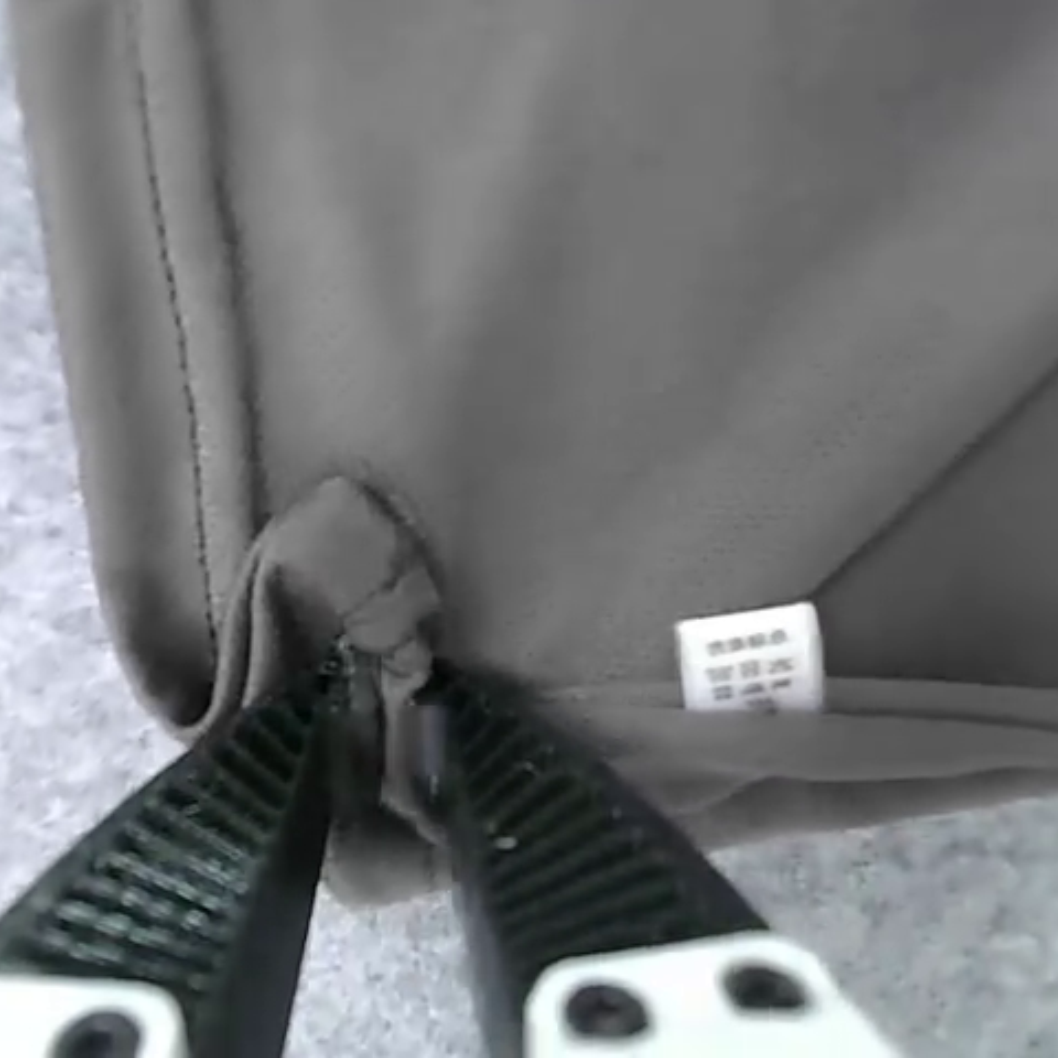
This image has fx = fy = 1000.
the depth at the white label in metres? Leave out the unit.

0.119

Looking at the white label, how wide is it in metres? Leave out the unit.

0.017

